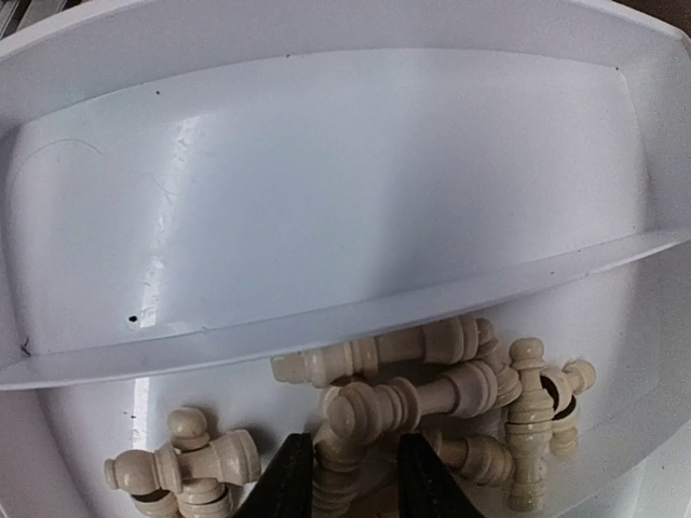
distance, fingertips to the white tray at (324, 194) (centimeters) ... 7
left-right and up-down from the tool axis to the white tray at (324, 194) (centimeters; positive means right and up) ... [-1, 6]
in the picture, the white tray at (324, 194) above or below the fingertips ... above
